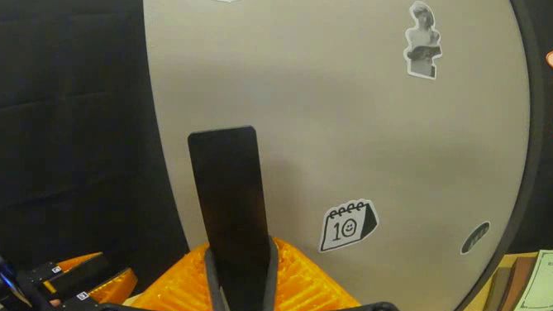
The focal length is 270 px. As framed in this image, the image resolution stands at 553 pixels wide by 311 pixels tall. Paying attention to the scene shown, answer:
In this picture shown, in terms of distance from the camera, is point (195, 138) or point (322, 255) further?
point (322, 255)

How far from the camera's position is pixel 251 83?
13.9cm

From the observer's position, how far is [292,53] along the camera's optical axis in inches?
5.53

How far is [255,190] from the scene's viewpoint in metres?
0.12

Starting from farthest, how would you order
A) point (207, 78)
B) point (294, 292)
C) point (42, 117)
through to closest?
point (42, 117) → point (207, 78) → point (294, 292)

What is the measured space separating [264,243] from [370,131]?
100mm

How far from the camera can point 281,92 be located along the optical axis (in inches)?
5.66

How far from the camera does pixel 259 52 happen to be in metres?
0.14

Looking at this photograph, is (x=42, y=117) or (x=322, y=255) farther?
(x=42, y=117)

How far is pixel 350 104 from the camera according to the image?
0.504 feet

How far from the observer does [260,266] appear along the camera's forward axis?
0.12m

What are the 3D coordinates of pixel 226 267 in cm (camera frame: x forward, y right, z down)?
(12.0, -2.3, 6.4)

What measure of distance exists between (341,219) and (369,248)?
42mm

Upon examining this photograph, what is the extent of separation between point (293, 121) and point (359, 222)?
93mm

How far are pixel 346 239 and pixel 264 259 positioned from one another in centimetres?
7.5

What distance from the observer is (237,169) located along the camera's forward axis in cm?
11.2

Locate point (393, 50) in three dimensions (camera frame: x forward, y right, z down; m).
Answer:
(0.154, 0.082, -0.077)

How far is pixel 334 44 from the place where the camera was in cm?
14.4

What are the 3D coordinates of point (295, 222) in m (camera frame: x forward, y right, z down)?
(0.162, 0.013, 0.048)

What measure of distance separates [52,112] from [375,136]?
721mm

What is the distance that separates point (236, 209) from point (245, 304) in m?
0.07

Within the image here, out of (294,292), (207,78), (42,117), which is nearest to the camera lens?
(294,292)

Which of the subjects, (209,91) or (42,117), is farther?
(42,117)
